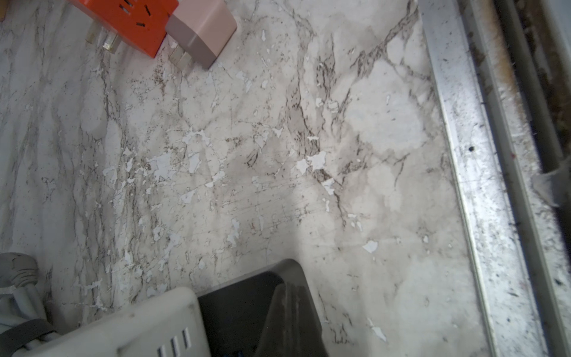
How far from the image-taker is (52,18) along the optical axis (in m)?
0.30

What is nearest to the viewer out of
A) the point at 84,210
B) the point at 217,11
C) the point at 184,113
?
the point at 217,11

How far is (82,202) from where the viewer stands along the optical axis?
0.713 feet

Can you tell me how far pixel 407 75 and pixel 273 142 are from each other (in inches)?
3.82

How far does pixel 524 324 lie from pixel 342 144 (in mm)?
122

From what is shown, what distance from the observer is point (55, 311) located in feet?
0.68

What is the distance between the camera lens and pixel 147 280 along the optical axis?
0.17 m

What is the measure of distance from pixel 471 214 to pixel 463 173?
0.81 inches

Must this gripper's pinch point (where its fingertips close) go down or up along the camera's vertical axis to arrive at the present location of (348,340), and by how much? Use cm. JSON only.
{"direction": "down", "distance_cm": 3.6}

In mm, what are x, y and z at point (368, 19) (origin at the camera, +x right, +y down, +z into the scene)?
(56, -106, 140)

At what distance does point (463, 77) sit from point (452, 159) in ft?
0.15

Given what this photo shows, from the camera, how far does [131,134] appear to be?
0.20 meters

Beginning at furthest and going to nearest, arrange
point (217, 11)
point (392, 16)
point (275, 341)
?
point (217, 11)
point (392, 16)
point (275, 341)

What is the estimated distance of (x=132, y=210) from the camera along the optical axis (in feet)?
0.62

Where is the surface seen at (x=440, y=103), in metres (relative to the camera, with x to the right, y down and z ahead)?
(0.090, -0.043, 0.119)

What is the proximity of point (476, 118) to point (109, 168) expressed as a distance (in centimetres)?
30.9

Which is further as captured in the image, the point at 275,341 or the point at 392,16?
the point at 392,16

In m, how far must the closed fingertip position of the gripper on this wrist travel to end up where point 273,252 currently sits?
0.04

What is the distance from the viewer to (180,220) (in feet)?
0.56

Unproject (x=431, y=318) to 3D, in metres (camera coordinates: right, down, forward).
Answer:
(0.075, 0.067, 0.105)

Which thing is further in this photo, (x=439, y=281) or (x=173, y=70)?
(x=173, y=70)

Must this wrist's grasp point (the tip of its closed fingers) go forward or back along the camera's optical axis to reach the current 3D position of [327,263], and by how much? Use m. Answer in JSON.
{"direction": "forward", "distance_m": 0.031}

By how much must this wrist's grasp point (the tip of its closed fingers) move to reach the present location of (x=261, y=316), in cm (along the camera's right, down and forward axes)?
(-1.4, 1.3, 0.6)

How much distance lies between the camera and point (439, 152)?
11.5 centimetres

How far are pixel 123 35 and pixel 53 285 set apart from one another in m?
0.25

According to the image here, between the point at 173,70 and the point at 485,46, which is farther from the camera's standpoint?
the point at 173,70

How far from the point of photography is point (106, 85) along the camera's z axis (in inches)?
9.16
